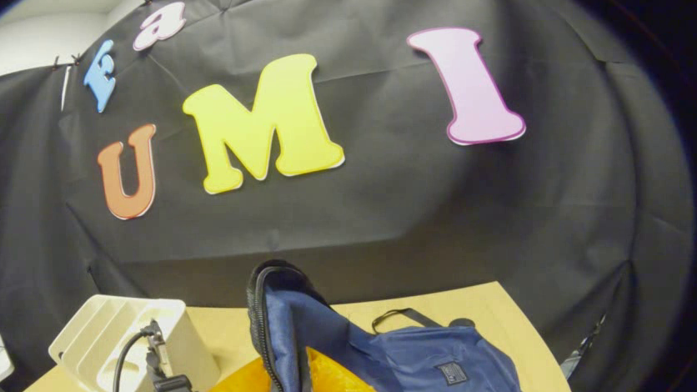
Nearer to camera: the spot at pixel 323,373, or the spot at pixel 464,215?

spot at pixel 323,373

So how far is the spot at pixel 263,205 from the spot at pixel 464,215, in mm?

444

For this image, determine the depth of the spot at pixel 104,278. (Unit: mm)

683

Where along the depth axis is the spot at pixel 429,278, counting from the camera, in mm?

585

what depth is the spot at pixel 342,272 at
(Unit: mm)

582

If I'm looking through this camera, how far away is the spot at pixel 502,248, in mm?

546

